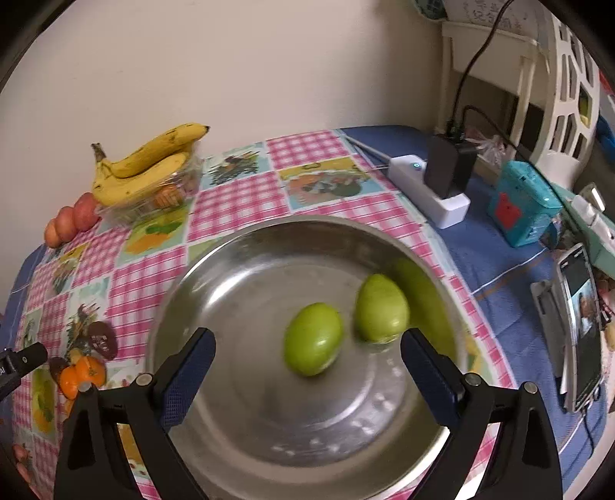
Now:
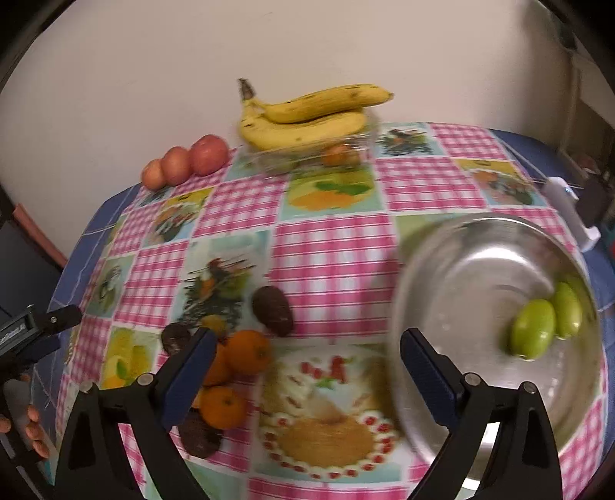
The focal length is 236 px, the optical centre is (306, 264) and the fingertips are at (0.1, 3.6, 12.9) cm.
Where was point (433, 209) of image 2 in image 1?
[225, 231]
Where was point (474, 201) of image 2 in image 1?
[275, 210]
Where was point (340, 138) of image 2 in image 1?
[158, 183]
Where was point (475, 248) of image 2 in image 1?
[255, 260]
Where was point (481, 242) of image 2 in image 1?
[263, 252]
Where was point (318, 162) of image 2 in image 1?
[150, 207]
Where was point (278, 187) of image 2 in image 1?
[124, 236]
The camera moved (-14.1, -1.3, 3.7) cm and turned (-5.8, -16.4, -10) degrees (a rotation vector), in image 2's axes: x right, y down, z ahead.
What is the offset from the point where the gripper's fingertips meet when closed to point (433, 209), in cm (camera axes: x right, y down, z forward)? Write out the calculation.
Match in image 1: (225, 231)
Lens distortion: too large to triangulate
Depth ≈ 22.1 cm
Right of the camera ≈ 13.5 cm
Down from the camera ≈ -5.8 cm
From the fingertips = (right, down, depth) − fingertips = (13.5, -5.8, 22.1) − (0.1, 3.6, 12.9) = (13.4, -9.4, 9.2) cm
Is that point where the fingertips would close? no
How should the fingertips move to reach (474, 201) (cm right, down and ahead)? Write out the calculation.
Match in image 1: (275, 210)
Lens distortion: too large to triangulate
Depth ≈ 21.3 cm
Right of the camera ≈ 19.3 cm
Down from the camera ≈ -7.2 cm
From the fingertips = (right, down, depth) − fingertips = (19.3, -7.2, 21.3) − (0.1, 3.6, 12.9) = (19.2, -10.8, 8.4) cm
Is that point where the fingertips would close? no
